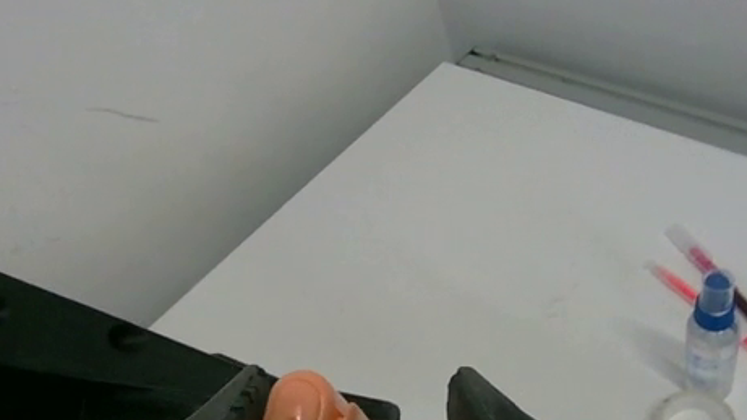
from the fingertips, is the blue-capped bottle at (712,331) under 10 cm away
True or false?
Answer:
False.
